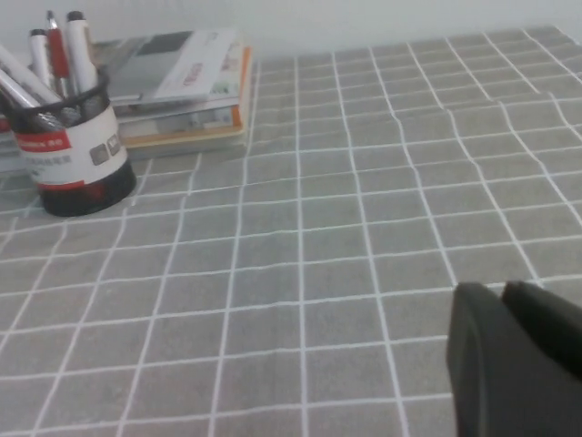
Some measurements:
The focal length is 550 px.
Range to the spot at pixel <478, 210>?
~402 millimetres

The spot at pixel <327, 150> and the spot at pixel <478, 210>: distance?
~161 millimetres

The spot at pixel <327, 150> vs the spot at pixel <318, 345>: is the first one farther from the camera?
yes

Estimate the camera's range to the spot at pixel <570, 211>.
~386 millimetres

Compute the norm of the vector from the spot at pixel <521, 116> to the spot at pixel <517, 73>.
~109 millimetres

